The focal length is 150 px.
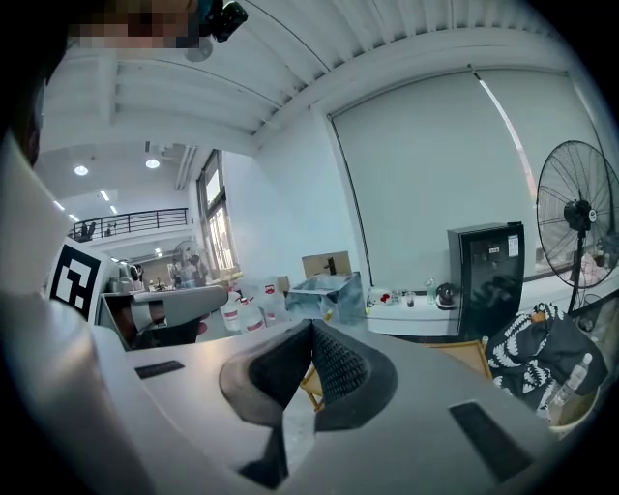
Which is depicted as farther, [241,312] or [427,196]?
[241,312]

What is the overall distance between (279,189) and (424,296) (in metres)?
2.055

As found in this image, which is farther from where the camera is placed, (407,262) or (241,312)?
(241,312)

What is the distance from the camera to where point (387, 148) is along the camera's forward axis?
1.154m

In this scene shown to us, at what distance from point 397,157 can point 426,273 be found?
1129 mm

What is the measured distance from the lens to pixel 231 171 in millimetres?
2495

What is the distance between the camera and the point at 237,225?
2.587m

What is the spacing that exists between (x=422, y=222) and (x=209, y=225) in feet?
18.135

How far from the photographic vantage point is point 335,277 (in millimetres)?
1341

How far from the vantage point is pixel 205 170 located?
165.75 inches

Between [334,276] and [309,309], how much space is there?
1.417 ft

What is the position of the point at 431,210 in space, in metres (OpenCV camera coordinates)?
(1.053, -0.350, 1.047)

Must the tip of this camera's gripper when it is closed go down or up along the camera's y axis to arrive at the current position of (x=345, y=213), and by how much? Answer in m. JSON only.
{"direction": "up", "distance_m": 0.398}

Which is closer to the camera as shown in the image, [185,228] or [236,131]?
[236,131]

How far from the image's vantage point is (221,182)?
3299mm

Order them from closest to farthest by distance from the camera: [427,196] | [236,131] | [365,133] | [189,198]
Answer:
[427,196] → [365,133] → [236,131] → [189,198]

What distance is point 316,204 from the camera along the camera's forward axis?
1.515 metres

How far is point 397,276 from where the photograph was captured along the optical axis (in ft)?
4.350

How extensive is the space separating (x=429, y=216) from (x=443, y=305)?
31.03 inches

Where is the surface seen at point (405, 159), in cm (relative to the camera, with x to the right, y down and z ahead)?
(86.7, -84.4, 108.4)

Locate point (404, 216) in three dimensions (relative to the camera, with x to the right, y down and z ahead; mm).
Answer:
(857, -314, 1198)

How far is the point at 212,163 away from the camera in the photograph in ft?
12.290

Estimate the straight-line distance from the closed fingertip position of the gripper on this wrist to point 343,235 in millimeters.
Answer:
1331

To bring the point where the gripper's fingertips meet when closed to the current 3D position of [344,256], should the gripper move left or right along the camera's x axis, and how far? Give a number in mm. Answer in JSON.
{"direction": "right", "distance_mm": 323}

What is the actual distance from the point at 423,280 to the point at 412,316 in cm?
35.3

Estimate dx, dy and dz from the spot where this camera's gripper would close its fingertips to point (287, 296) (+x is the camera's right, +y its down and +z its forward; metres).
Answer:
(-0.198, 0.339, 1.079)

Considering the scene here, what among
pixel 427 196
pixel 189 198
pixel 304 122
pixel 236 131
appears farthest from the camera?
pixel 189 198
